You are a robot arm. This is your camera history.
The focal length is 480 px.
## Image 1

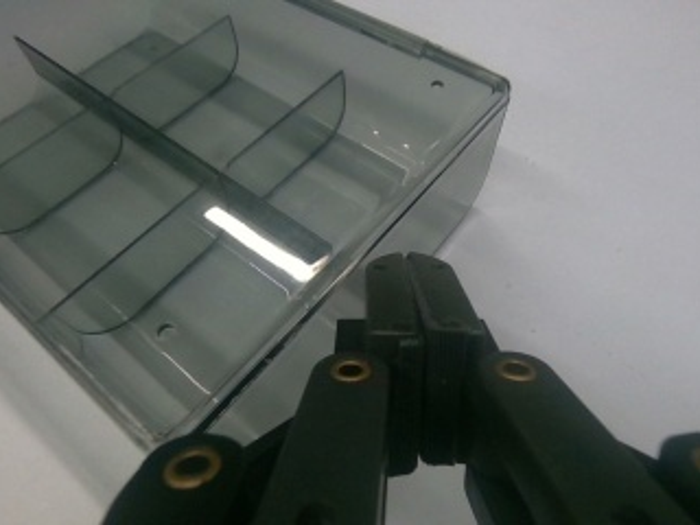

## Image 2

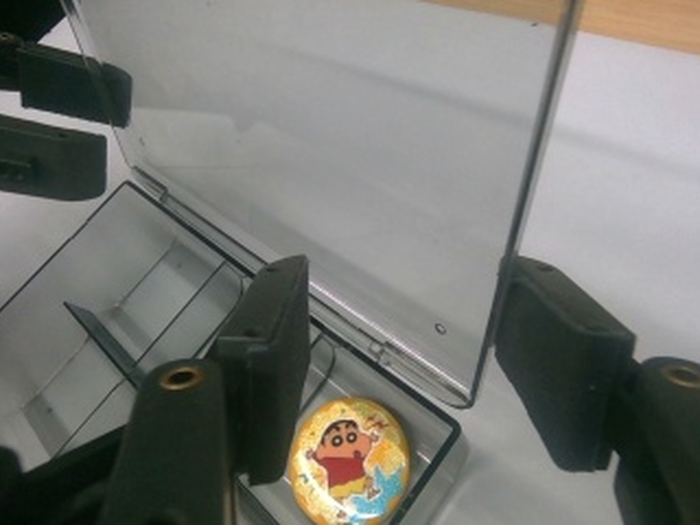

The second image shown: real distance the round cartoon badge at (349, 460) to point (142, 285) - 5.6 in.
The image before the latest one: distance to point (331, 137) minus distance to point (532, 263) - 1.1 in.
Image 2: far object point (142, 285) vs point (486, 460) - Point (142, 285).
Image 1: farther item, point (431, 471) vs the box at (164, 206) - The box at (164, 206).
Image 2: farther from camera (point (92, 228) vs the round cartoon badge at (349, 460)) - Point (92, 228).
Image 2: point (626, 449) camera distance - 2.6 in.
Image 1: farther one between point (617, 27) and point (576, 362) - Point (617, 27).
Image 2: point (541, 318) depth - 3.1 in.
